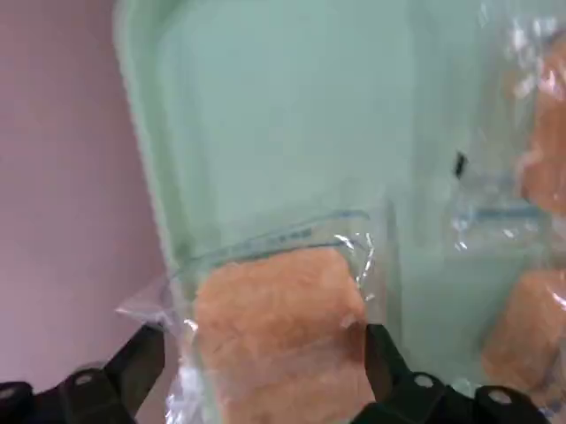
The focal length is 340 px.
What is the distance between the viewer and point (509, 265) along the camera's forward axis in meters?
0.180

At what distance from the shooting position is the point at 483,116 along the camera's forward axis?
0.156m

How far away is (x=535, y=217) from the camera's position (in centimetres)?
17.1

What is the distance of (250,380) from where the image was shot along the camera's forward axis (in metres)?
0.138

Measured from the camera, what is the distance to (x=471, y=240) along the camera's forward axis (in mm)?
176

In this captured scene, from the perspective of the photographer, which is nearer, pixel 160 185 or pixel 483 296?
pixel 160 185

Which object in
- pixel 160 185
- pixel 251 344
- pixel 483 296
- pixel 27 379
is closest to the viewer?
pixel 251 344

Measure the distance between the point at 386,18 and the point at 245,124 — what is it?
0.075 meters

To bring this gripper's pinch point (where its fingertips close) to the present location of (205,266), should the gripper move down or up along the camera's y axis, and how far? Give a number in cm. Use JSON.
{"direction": "up", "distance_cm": 2.5}

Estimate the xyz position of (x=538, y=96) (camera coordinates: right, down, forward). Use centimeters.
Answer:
(11.4, -5.4, 15.2)

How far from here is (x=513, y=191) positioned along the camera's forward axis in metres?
0.167

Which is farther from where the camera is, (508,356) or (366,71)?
(508,356)

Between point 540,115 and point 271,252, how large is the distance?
0.463 feet

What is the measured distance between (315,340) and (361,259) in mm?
57

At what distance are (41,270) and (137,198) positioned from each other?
74 millimetres

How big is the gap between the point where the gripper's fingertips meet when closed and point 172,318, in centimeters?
5.5

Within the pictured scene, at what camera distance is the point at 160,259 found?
7.29 inches

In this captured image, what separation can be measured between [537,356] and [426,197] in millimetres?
97

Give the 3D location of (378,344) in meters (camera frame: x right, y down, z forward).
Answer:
(0.033, 0.045, 0.119)

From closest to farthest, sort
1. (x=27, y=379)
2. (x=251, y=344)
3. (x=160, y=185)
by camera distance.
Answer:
(x=251, y=344), (x=160, y=185), (x=27, y=379)

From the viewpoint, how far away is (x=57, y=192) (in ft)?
0.574

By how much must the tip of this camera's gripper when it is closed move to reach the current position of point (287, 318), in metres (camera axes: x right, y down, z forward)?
(0.010, -0.010, -0.019)

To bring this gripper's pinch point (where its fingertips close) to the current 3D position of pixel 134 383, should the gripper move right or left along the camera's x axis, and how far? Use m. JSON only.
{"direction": "left", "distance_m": 0.042}

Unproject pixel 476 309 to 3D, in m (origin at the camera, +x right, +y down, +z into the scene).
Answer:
(0.106, 0.052, 0.189)

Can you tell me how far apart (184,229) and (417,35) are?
14.0 centimetres

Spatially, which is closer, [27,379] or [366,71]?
[366,71]

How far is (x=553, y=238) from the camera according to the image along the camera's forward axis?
0.174 m
